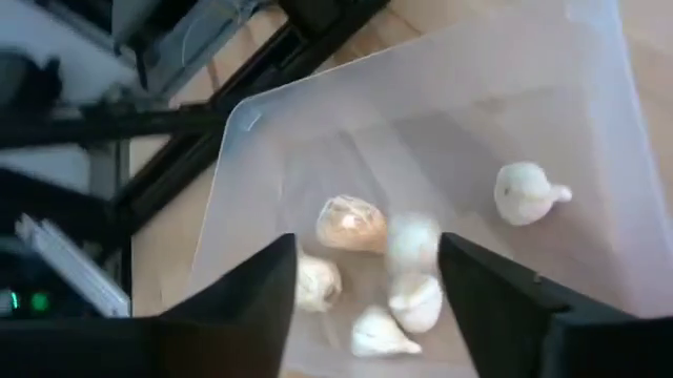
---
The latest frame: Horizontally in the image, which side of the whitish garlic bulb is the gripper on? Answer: left
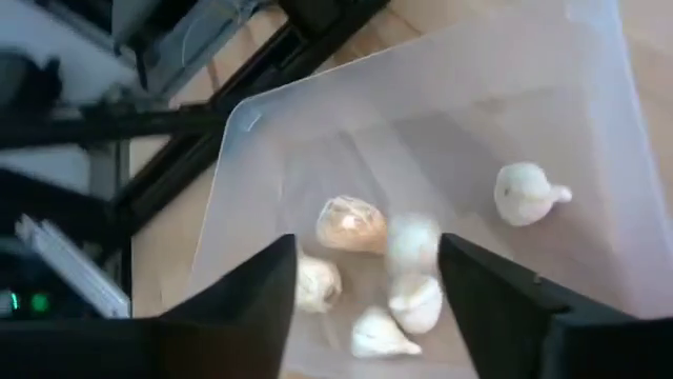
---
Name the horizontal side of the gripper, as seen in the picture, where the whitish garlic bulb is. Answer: right
